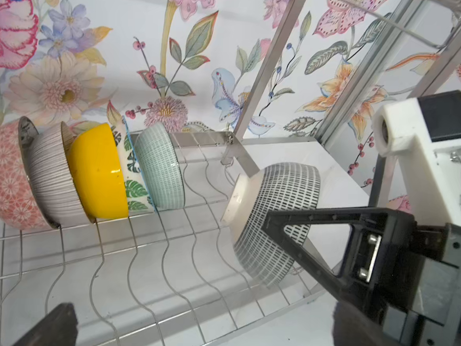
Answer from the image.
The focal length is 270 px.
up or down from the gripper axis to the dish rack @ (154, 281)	down
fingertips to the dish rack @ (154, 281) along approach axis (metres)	0.171
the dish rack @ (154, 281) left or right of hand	left
